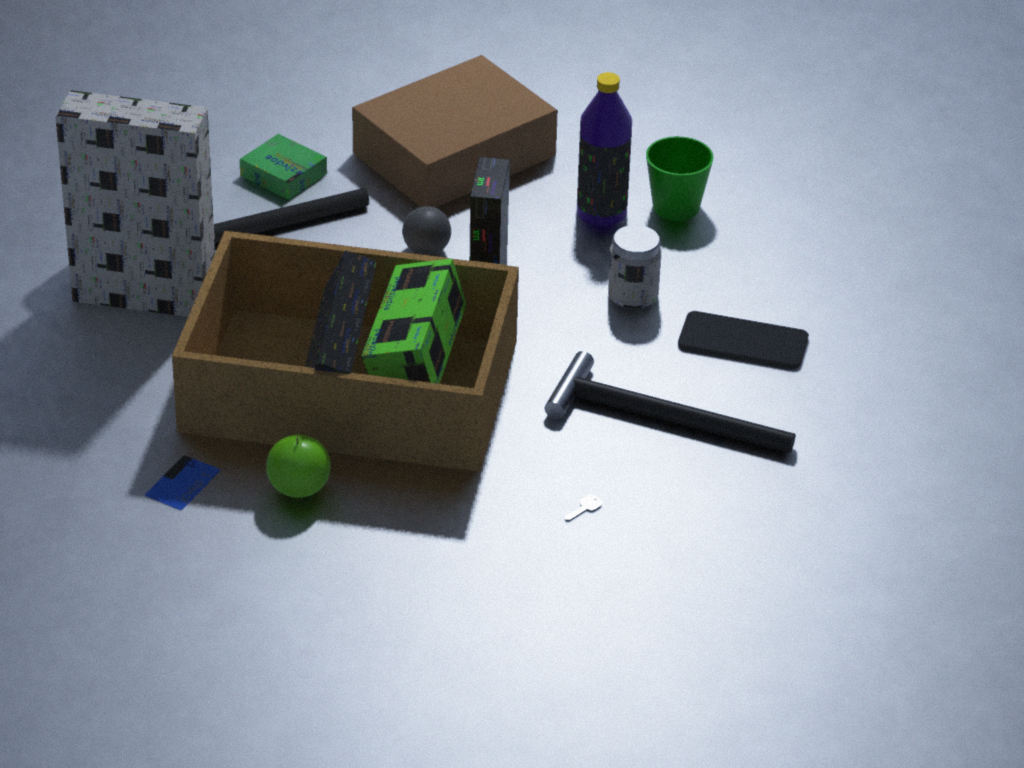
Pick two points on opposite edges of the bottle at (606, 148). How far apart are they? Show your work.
True span ≈ 6.8 cm
Opposite edges: (579, 147), (630, 150)
Apparent span = √((630 - 579)² + (150 - 147)²) = 51 px
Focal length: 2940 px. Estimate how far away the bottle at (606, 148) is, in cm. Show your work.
Depth = focal length × true span / apparent span = 2940 × 6.8 / 51 = 392.0 cm
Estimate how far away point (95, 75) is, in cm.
423.1
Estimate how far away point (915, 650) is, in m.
3.353
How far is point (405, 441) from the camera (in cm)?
356.7
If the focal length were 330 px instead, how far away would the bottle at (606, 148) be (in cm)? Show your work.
Depth = focal length × true span / apparent span = 330 × 6.8 / 51 = 44.0 cm
